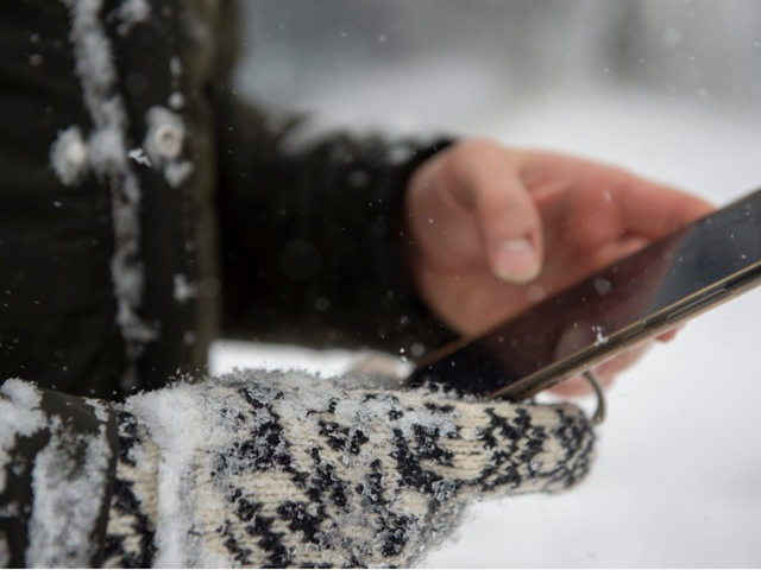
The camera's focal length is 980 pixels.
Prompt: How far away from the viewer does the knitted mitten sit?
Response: 13.7 inches

